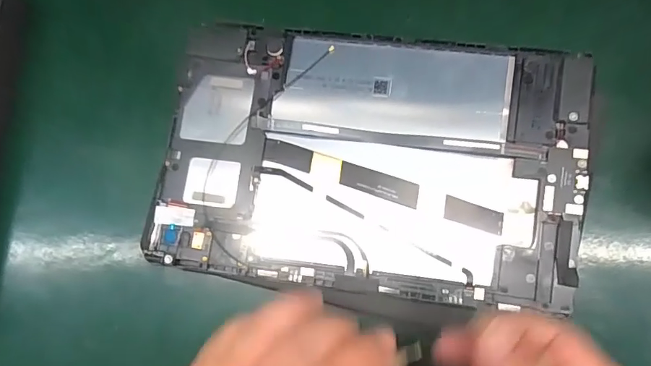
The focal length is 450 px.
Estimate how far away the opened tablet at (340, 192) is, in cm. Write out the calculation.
Endpoints: (161, 164), (587, 198)
Actual size ≈ 24.6 cm
Size in the image = √((587 - 161)² + (198 - 164)²) = 427 px
Depth = focal length · actual size / size in the image = 450 · 24.6 / 427 = 25.9 cm
